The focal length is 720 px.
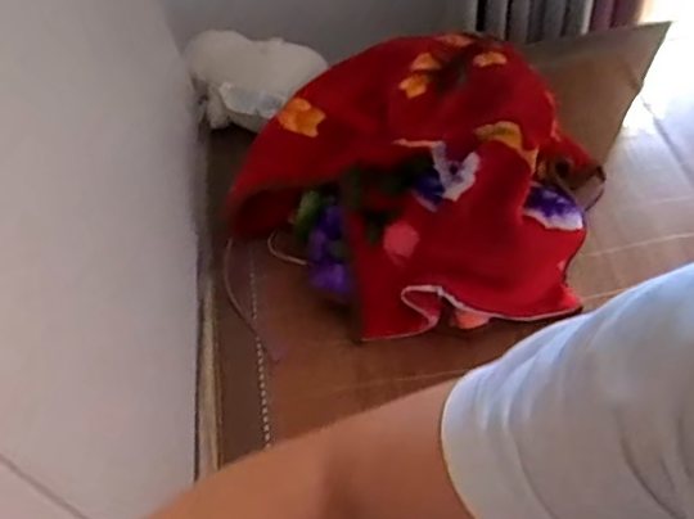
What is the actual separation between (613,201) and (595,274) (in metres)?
0.12

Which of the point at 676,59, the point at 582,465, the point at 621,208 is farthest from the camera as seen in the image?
the point at 676,59

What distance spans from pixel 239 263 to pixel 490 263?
31.2cm

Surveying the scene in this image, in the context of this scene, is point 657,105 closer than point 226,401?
No

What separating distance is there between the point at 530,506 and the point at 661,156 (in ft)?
2.69

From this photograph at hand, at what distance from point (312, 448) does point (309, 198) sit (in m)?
0.60

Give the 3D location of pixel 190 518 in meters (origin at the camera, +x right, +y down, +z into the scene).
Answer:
(-0.066, 0.110, 0.308)

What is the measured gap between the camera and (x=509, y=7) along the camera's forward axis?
1.16m

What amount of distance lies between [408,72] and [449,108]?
0.07 metres

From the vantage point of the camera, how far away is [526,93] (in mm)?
959

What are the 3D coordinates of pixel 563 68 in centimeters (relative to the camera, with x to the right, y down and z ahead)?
(34.8, -30.7, 116.5)

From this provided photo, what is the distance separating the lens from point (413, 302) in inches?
31.73

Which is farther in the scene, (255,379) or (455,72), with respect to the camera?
(455,72)

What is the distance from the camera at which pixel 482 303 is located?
817 millimetres

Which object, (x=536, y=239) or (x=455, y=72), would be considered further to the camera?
(x=455, y=72)

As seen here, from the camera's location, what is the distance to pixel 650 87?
40.55 inches

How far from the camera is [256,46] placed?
3.368 ft

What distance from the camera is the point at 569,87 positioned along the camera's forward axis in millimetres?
1195

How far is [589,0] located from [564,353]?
3.544 ft

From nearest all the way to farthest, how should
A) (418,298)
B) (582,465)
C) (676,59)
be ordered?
(582,465) < (418,298) < (676,59)

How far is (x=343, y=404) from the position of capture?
79.3 cm

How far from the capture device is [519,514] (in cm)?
27.3

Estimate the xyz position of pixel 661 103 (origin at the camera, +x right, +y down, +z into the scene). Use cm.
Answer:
(44.2, -22.0, 101.9)
